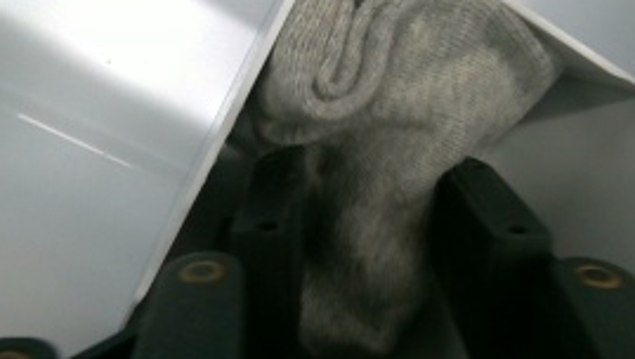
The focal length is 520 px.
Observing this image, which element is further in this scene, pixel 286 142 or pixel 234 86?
pixel 234 86

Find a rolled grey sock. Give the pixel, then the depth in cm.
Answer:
(404, 43), 8.8 cm

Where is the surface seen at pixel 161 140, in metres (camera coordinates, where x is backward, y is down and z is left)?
(-0.134, -0.010, 0.040)

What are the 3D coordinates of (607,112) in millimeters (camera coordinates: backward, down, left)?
(-96, -13, -55)

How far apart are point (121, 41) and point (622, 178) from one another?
11.2 centimetres

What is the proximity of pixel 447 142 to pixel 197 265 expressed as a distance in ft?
0.14

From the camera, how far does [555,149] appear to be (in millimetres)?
100

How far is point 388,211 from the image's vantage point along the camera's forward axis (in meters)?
0.09

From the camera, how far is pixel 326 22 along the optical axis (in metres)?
0.08

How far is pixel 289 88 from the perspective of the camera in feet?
0.28

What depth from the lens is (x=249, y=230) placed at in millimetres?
72

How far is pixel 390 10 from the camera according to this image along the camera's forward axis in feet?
0.26

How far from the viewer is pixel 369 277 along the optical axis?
89 mm

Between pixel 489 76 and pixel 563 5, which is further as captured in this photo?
pixel 563 5

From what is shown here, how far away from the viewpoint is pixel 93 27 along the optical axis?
124mm

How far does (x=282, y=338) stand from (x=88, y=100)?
0.284 ft

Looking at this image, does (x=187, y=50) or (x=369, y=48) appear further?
(x=187, y=50)
